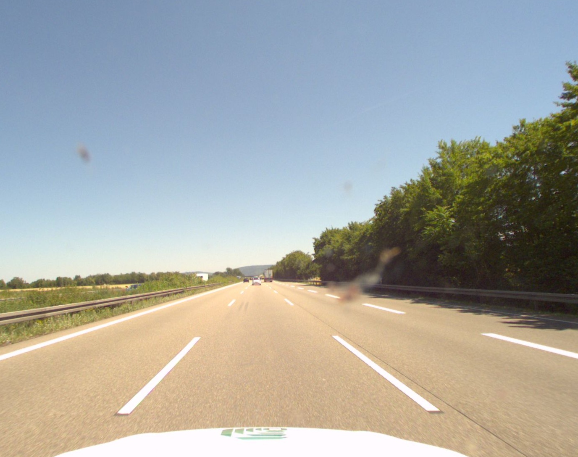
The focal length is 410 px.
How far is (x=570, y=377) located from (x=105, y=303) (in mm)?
16271

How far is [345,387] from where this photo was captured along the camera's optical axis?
17.9ft

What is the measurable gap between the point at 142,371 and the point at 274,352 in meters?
2.71

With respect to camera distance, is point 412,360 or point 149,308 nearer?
point 412,360

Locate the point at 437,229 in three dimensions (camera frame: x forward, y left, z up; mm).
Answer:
(27247, -9296, -178)

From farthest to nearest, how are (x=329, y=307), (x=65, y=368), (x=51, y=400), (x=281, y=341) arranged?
(x=329, y=307)
(x=281, y=341)
(x=65, y=368)
(x=51, y=400)

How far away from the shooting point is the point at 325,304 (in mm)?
22497

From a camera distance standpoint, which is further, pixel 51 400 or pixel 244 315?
pixel 244 315

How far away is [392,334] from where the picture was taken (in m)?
10.6

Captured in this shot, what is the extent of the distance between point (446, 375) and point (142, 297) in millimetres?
19900

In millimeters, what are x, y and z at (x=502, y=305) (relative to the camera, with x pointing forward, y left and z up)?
(19965, -9859, -3659)

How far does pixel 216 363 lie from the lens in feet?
23.0

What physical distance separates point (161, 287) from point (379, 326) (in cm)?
2072

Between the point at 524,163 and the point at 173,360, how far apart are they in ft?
58.4

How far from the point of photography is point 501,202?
21.7 m

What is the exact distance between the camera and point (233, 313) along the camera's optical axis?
56.0ft

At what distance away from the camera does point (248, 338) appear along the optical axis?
9.90m

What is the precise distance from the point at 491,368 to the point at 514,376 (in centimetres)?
50

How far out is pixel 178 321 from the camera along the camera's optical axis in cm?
1409

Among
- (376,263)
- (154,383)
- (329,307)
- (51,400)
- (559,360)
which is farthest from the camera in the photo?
(376,263)

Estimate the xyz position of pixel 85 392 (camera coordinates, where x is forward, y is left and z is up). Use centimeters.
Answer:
(516, 282, -222)

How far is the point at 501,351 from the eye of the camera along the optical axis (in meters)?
8.24
